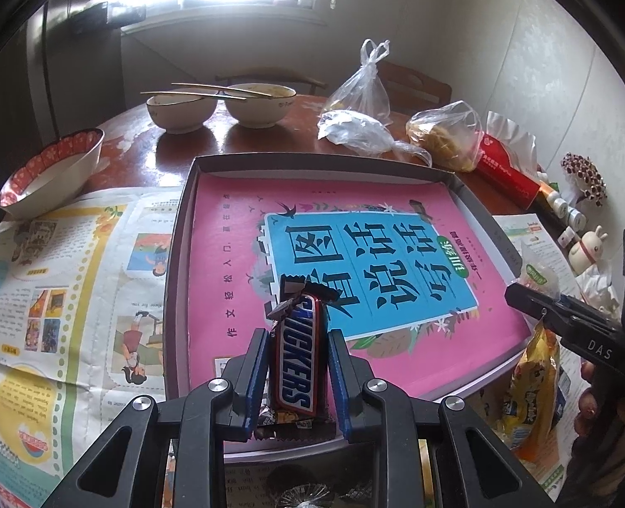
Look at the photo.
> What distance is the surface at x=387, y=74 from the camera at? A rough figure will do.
about 90cm
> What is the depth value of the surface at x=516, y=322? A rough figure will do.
about 19cm
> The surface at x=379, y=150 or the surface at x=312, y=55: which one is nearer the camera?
the surface at x=379, y=150
